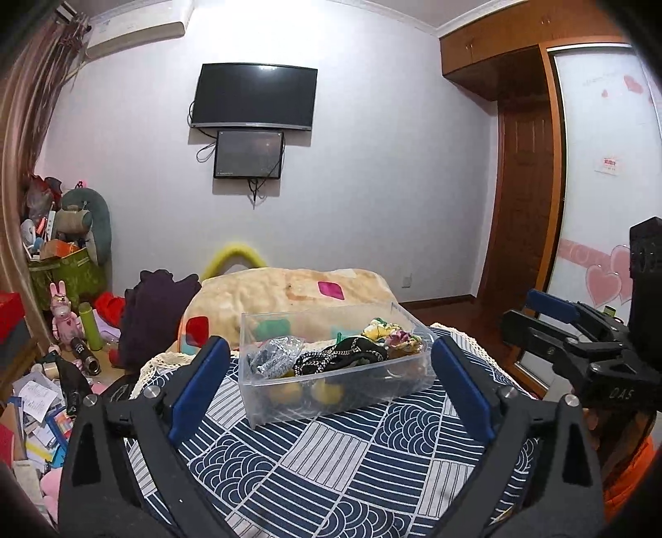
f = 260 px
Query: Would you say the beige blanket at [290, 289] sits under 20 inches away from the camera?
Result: Nope
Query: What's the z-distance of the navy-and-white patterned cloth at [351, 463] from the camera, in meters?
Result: 0.206 meters
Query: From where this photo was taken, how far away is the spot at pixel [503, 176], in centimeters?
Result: 185.1 centimeters
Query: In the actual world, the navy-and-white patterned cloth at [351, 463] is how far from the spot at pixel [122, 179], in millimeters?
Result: 1776 millimeters
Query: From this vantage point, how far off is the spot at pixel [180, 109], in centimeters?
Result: 111.8 centimeters
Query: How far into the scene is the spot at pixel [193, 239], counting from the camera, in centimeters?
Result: 140.6 centimeters
